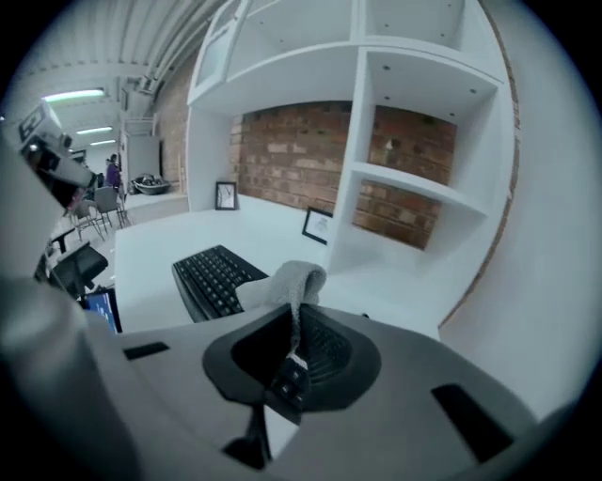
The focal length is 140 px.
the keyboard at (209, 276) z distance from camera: 0.256 m
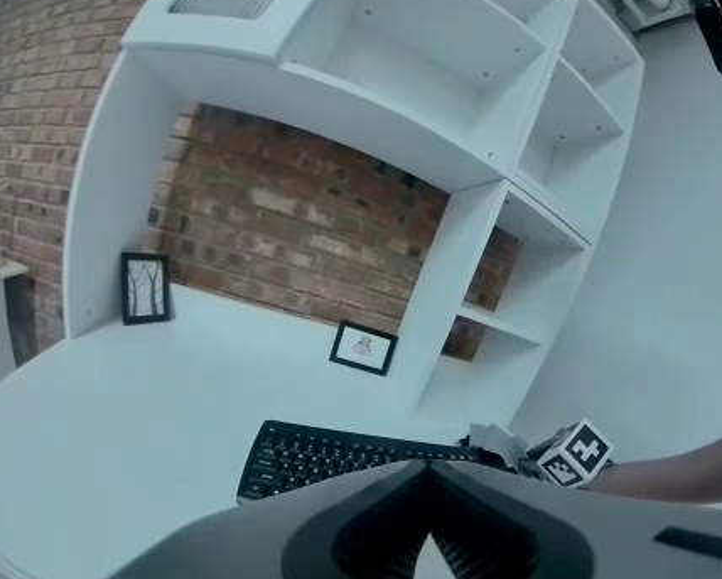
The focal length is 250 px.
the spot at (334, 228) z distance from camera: 0.698 m
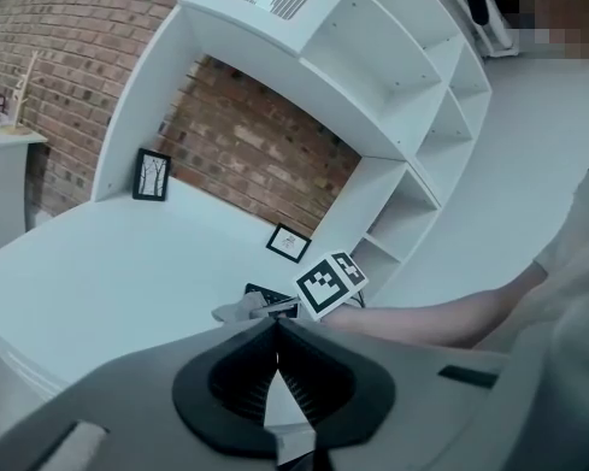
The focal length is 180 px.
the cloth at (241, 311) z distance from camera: 0.294 m
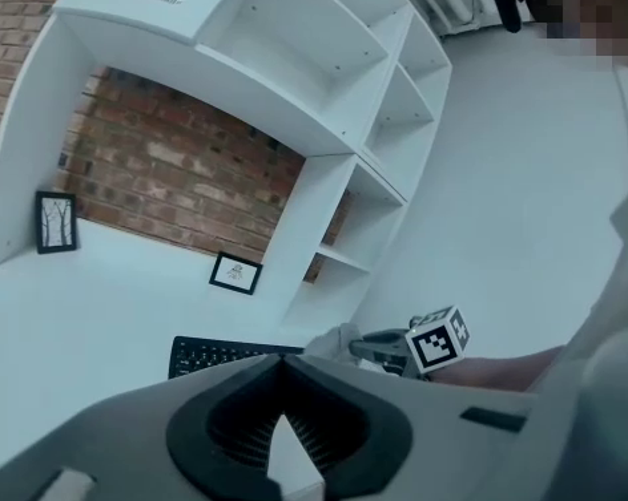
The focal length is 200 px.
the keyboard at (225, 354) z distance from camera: 0.320 m
